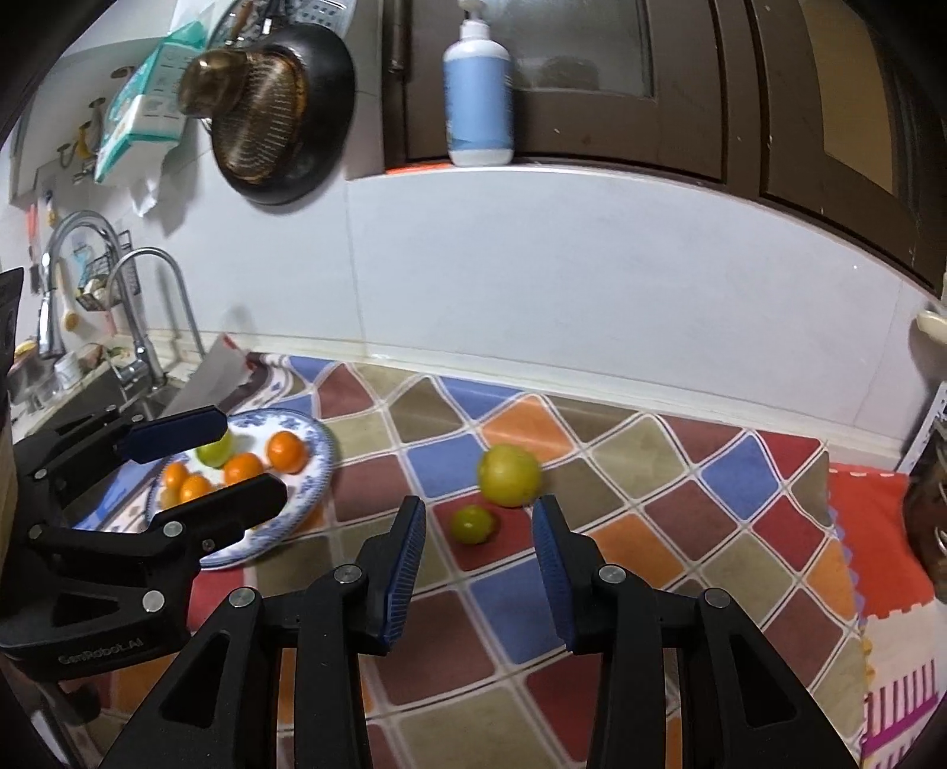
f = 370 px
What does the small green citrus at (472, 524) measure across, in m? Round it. 0.03 metres
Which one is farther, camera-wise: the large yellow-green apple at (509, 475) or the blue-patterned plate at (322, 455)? The blue-patterned plate
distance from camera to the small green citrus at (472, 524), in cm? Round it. 24 centimetres
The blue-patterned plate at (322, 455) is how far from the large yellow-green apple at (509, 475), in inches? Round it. 7 inches
